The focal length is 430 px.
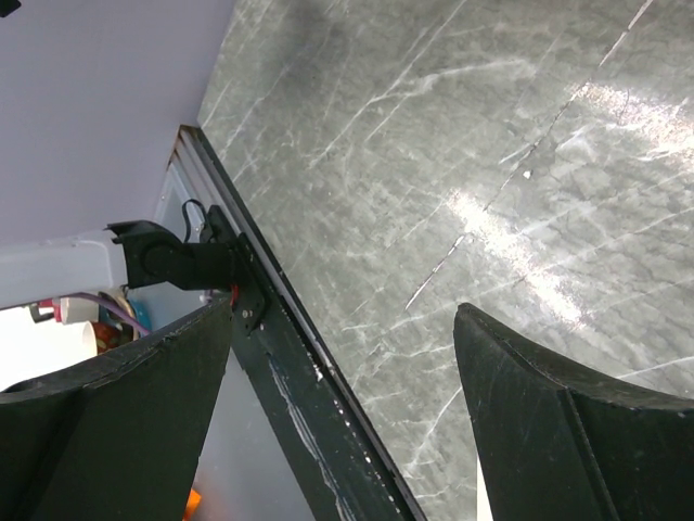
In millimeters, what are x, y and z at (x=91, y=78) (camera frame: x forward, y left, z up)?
(598, 374, 255)

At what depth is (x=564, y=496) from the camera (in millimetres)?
70

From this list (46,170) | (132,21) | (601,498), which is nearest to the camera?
(601,498)

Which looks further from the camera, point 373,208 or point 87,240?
point 87,240

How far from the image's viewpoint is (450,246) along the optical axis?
336 mm

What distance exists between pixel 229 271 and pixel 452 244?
1.064 feet

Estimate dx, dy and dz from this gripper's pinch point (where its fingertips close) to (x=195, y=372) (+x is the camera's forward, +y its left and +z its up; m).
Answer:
(-0.033, 0.038, -0.013)

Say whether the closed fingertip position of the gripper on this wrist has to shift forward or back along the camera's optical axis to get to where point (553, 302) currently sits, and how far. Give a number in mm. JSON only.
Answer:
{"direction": "forward", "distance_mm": 129}

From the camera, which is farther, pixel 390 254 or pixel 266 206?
pixel 266 206

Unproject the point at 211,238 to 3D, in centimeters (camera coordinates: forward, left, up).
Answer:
(60.9, 20.4, 2.8)

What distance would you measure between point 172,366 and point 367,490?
0.357 metres

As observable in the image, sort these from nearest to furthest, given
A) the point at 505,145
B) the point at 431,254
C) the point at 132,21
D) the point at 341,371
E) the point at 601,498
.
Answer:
1. the point at 601,498
2. the point at 505,145
3. the point at 431,254
4. the point at 341,371
5. the point at 132,21

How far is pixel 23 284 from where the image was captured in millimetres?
405

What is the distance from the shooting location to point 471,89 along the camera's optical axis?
1.060 ft

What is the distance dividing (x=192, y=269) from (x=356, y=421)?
10.36 inches

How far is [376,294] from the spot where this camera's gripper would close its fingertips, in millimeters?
246

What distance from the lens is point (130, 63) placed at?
610 millimetres

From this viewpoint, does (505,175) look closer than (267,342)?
Yes

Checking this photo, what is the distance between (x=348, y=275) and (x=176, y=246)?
216mm

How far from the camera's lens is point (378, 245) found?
1.287 ft

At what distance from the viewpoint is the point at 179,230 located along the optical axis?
72.8 cm

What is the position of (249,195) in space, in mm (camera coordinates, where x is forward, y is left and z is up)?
(562, 138, 82)

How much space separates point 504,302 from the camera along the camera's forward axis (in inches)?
11.93

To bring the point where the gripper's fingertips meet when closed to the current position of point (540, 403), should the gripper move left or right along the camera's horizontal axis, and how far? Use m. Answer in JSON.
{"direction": "right", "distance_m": 0.039}

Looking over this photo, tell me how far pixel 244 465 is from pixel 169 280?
0.865 feet

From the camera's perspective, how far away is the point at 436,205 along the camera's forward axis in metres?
0.346
